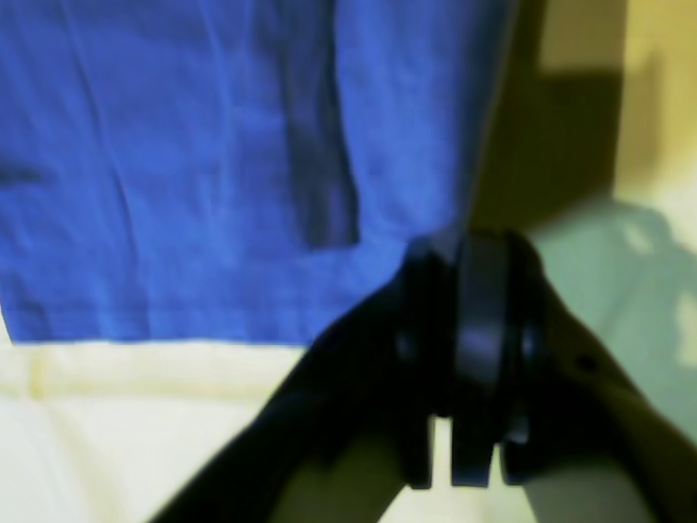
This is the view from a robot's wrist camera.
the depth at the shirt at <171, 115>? 220 millimetres
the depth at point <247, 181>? 211 millimetres
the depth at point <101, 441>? 316 millimetres
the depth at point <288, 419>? 75 millimetres
